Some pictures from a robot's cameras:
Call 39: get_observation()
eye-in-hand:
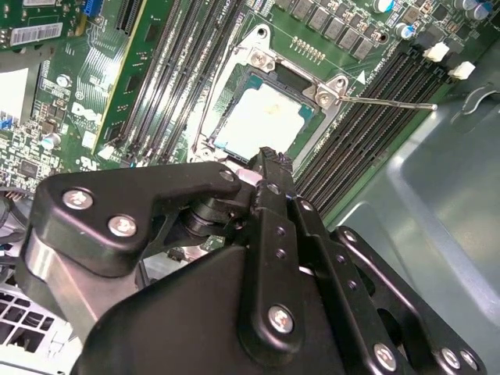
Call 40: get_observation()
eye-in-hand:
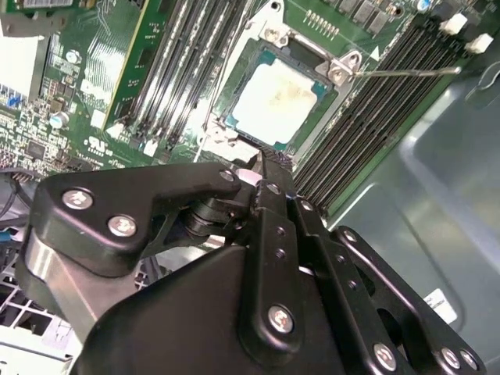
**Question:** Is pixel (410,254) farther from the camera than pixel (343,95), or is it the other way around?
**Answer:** Pixel (343,95).

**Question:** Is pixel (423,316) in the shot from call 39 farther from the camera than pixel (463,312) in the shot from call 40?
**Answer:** Nope.

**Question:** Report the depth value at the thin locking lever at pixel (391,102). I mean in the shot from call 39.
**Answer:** 19.4 cm.

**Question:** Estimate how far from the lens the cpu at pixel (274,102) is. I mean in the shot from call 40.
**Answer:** 19.3 cm.

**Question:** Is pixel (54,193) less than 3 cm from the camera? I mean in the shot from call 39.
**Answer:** Nope.

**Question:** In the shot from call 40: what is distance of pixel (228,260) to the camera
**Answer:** 8.0 cm.

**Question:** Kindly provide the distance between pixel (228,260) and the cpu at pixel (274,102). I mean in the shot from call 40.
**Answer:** 13.5 cm.

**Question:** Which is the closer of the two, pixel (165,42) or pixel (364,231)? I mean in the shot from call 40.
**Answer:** Pixel (165,42).

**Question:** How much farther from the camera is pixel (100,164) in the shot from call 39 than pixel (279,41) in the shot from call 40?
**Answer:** 4.4 cm.

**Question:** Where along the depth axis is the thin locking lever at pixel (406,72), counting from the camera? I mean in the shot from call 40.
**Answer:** 18.6 cm.

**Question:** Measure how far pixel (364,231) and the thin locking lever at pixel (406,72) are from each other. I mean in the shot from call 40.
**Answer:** 10.5 cm.

